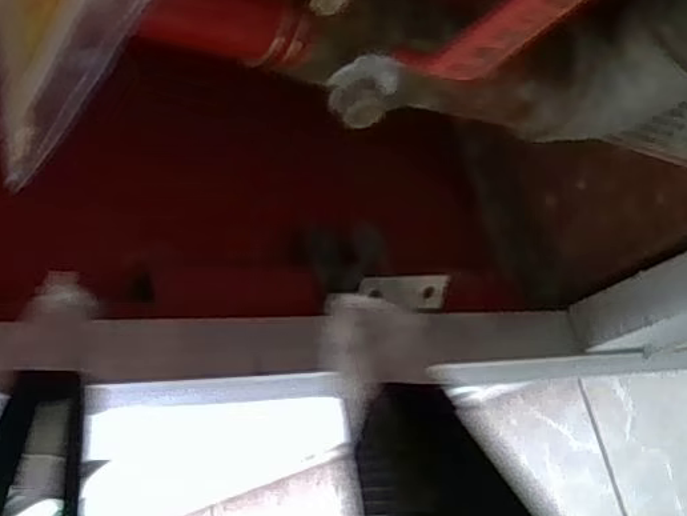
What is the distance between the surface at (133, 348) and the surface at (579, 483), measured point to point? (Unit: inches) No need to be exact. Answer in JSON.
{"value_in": 54}

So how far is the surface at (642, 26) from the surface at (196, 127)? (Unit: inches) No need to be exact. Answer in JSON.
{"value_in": 6}

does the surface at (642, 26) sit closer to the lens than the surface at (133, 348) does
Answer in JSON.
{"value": false}

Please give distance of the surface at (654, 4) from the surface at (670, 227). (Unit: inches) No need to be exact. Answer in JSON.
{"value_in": 3}

